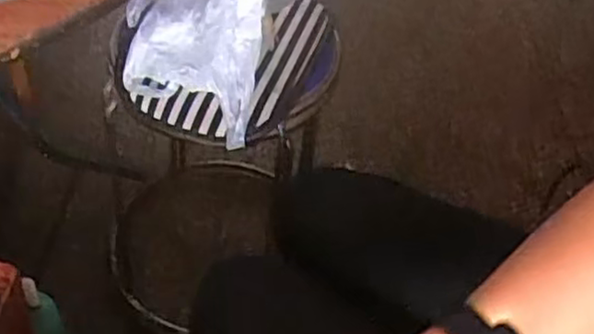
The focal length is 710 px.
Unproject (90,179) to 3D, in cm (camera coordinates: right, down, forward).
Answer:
(-36.4, 2.3, 122.6)

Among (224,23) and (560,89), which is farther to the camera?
(560,89)

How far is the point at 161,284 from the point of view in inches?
45.96

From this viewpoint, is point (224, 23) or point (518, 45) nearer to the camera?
point (224, 23)

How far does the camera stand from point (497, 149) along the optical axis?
58.64 inches

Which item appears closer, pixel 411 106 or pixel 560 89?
pixel 411 106

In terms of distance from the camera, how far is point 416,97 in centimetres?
145.8

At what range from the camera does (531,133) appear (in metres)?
1.52

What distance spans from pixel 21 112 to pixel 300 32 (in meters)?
0.51

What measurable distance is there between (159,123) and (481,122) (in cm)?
87.0

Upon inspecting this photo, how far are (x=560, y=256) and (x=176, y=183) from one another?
96.8 cm

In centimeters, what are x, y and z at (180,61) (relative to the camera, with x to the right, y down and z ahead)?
(-13.3, -12.0, 79.3)

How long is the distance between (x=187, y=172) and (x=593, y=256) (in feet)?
3.17

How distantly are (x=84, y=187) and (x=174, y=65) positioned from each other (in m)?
0.52

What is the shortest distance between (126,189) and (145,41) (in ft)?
1.70

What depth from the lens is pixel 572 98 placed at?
1.62m

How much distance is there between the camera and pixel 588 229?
1.307 ft

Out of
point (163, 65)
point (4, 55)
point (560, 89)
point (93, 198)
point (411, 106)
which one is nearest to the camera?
point (4, 55)

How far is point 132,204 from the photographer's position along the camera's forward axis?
1.27 metres

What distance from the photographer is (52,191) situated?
1.21 metres

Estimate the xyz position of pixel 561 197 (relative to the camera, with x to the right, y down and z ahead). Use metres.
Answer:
(0.494, 0.056, 1.391)

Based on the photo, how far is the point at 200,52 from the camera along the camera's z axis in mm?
801

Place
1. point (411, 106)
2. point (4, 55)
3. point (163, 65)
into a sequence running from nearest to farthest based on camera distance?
1. point (4, 55)
2. point (163, 65)
3. point (411, 106)
